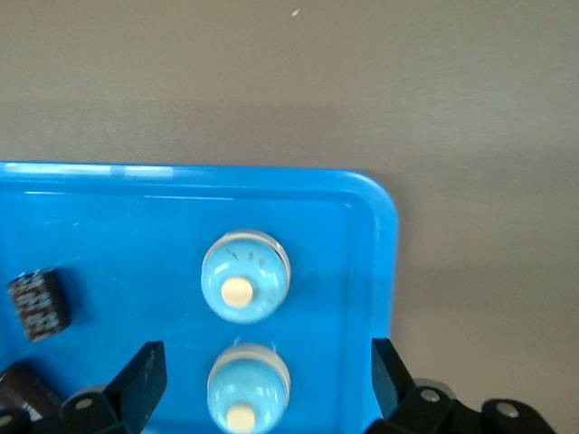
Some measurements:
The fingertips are 10.3 cm off the table.
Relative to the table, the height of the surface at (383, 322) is 3.2 cm.
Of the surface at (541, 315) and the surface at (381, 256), the surface at (381, 256) is higher.
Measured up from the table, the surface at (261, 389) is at 3.5 cm.
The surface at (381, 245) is 3.1 cm above the table.
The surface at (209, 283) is 4.0 cm above the table.
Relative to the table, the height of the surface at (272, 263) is 3.1 cm.
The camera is 25.3 cm above the table.
